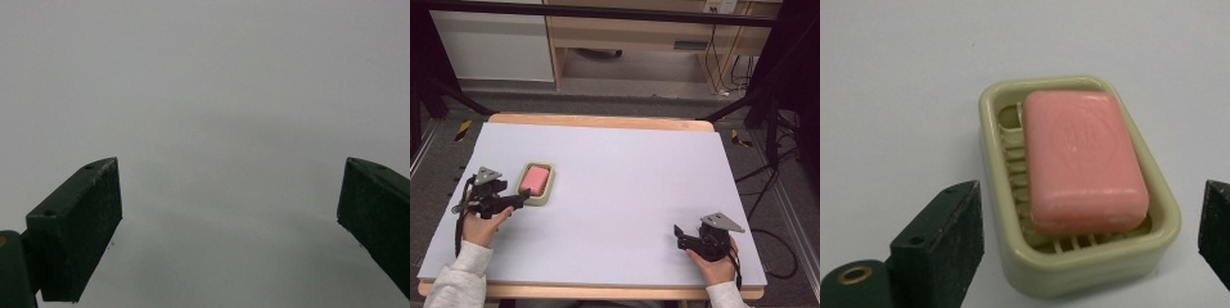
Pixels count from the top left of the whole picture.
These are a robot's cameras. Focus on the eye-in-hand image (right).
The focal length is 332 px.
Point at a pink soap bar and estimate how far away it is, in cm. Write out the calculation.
Location: (1084, 160)
Opposite edges: (1028, 166), (1136, 156)
Apparent size = sqrt((1136 - 1028)^2 + (166 - 156)^2) = 108 px
Real size: about 5.1 cm
Distance from the camera = focal length * real size / apparent size = 332 * 5.1 / 108 = 15.7 cm
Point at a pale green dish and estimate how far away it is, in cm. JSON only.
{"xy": [1159, 243], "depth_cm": 14.7}
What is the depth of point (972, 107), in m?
0.23
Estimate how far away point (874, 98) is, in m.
0.22
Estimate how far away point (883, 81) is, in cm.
23.4
